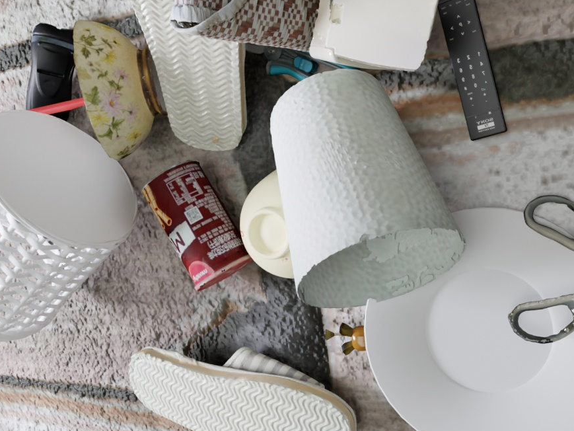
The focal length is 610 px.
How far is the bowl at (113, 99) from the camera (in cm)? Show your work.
Edges: (81, 19), (119, 160)
Actual span ≈ 15.0 cm
Span in the image = sqrt((119 - 81)^2 + (160 - 19)^2) = 146 px
Distance from the camera = focal length * actual span / span in the image = 610 * 15.0 / 146 = 62.7 cm
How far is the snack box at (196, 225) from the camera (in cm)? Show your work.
Edges: (167, 169), (226, 278)
Actual span ≈ 12.9 cm
Span in the image = sqrt((226 - 167)^2 + (278 - 169)^2) = 124 px
Distance from the camera = focal length * actual span / span in the image = 610 * 12.9 / 124 = 63.5 cm
